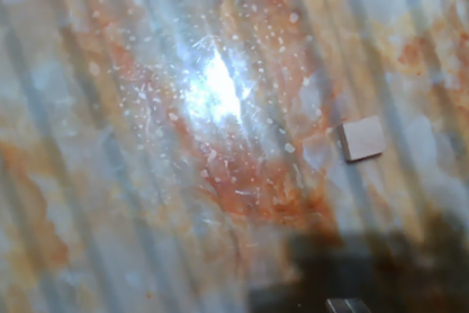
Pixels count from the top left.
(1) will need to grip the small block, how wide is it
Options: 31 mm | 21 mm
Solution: 31 mm
